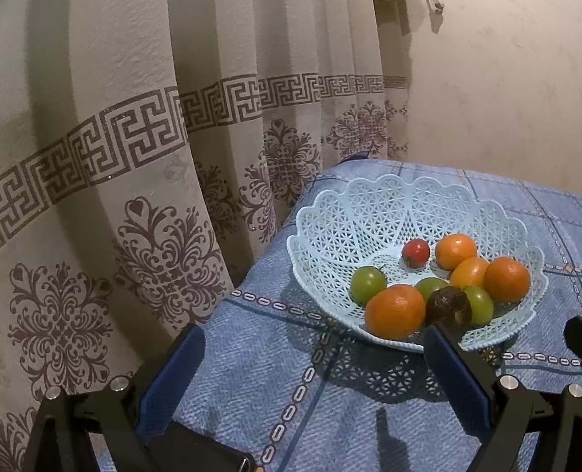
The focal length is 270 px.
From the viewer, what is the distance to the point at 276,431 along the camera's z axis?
5.34 inches

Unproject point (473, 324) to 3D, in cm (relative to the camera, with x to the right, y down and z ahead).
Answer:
(13.0, 6.3, 15.6)

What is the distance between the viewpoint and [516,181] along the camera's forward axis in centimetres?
39.1

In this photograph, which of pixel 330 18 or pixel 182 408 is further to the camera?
pixel 330 18

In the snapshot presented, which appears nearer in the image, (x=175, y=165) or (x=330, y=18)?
(x=175, y=165)

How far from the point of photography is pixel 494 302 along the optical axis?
0.514 feet

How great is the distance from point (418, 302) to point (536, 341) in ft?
0.415

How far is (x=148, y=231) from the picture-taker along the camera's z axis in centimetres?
18.7

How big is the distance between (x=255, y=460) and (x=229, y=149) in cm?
27.6

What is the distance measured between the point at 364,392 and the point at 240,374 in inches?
3.43

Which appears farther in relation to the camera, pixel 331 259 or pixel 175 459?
pixel 331 259

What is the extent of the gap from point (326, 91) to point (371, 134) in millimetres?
207

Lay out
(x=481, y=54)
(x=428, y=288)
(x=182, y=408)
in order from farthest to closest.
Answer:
(x=481, y=54)
(x=428, y=288)
(x=182, y=408)

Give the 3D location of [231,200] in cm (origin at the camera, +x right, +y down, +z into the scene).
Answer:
(-7.4, -4.5, 33.1)

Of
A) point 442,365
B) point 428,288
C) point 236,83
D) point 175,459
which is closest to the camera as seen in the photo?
point 442,365

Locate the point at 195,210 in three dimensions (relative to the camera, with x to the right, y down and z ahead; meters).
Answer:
(-0.079, -0.022, 0.215)

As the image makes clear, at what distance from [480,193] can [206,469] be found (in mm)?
466

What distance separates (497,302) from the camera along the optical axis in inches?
6.09

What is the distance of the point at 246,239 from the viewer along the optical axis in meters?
0.325

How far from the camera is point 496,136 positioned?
2.687 ft

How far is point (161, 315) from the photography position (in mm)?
229

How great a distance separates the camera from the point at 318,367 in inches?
6.86

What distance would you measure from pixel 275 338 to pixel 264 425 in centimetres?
7.3
